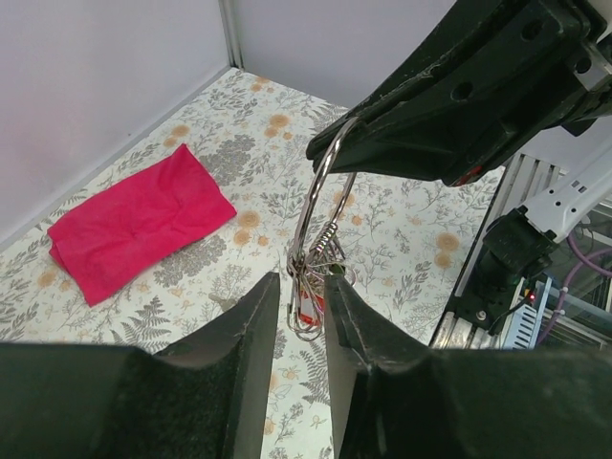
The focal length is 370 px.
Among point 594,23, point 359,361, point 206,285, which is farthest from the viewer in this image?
point 206,285

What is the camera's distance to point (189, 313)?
582mm

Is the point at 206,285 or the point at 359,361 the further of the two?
the point at 206,285

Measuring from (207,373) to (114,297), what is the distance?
63.5 centimetres

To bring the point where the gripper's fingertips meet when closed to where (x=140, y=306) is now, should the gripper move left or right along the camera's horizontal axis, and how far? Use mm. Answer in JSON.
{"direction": "left", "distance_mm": 264}

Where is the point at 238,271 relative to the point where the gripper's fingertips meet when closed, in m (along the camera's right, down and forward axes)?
(-0.113, 0.042, 0.474)

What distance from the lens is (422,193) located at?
713mm

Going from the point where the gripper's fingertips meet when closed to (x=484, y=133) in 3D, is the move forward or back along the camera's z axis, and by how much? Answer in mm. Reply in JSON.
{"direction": "forward", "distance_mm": 39}

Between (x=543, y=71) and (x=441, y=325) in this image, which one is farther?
(x=441, y=325)

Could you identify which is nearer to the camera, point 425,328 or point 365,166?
point 365,166

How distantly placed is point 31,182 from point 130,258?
0.26m

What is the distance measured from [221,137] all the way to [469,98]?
71.4 centimetres

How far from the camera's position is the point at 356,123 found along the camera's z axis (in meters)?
0.19

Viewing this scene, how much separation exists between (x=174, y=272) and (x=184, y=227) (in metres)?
0.08

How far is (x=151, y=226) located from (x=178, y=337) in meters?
0.21

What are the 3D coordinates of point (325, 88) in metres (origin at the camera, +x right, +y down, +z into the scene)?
(0.043, -0.362, 0.917)

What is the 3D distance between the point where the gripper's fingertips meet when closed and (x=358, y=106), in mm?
97

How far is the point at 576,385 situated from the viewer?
3.1 cm

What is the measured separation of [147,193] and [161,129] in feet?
0.68

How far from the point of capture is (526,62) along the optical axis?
0.15 meters

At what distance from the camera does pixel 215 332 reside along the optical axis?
0.279 feet

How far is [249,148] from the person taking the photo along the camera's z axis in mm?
789

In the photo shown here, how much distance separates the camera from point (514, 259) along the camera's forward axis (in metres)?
0.49

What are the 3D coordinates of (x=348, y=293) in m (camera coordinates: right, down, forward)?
(0.013, 0.018, 0.117)

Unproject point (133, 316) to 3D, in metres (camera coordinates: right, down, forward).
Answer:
(-0.274, 0.127, 0.579)

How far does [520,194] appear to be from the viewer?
71.1 cm

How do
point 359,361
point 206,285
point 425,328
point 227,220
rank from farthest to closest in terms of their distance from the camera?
1. point 227,220
2. point 206,285
3. point 425,328
4. point 359,361
